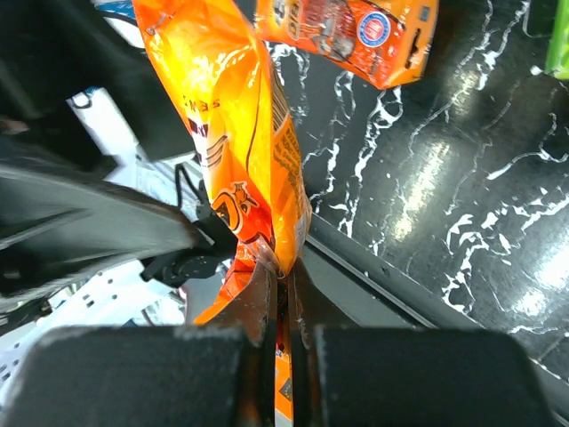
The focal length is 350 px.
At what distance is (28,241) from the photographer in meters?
0.130

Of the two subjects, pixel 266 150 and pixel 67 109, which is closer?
pixel 266 150

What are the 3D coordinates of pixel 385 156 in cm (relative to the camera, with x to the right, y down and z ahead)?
(9.1, -5.7, 32.4)

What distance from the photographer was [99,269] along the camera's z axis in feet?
0.427

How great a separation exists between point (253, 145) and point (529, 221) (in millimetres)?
253

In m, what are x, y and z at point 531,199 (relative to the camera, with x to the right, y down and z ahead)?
(0.180, -0.013, 0.254)

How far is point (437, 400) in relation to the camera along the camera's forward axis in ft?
0.095

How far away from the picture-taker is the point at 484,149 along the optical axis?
26.7 centimetres

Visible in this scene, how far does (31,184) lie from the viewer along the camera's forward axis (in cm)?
11.4

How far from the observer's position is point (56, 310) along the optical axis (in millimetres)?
370

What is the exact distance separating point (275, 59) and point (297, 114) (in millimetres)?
67

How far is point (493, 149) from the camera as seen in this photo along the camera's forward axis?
0.863ft

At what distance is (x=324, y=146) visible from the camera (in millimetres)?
368

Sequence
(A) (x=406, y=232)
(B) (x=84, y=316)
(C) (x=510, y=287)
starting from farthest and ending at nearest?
(B) (x=84, y=316), (A) (x=406, y=232), (C) (x=510, y=287)

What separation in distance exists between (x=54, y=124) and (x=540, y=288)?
0.343 m

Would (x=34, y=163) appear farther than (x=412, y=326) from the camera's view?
No

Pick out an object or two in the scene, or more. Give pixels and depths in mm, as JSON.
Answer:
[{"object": "orange packet", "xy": [236, 133], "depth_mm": 91}]

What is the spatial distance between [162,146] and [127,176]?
528 mm
